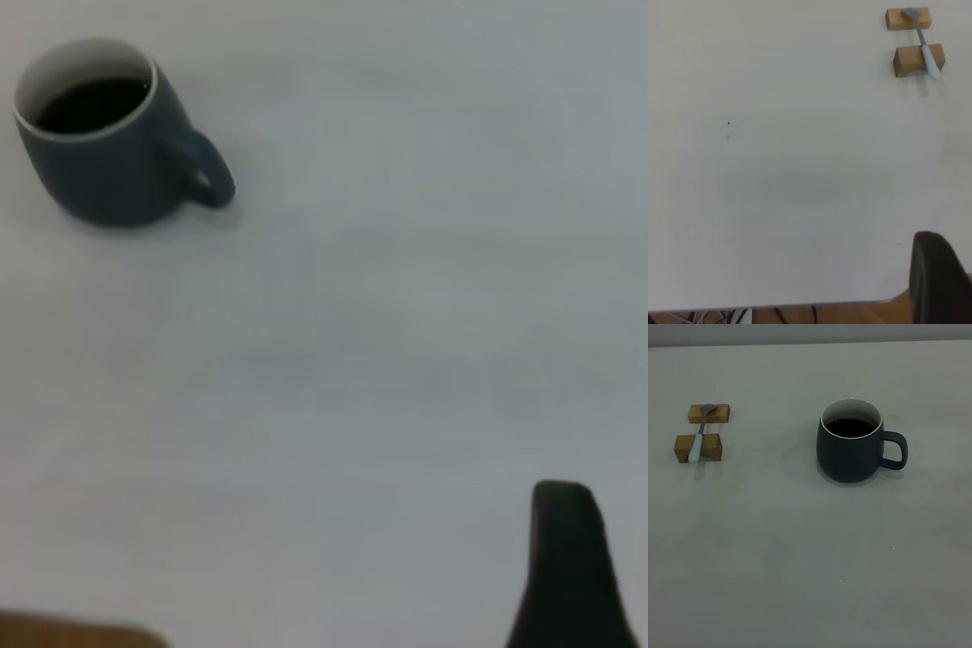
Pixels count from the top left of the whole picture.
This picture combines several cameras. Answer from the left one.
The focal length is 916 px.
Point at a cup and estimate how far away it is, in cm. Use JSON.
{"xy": [109, 156], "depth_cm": 51.1}
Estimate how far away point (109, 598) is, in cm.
45.6
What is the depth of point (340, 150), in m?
0.601
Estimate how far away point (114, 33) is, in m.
0.653
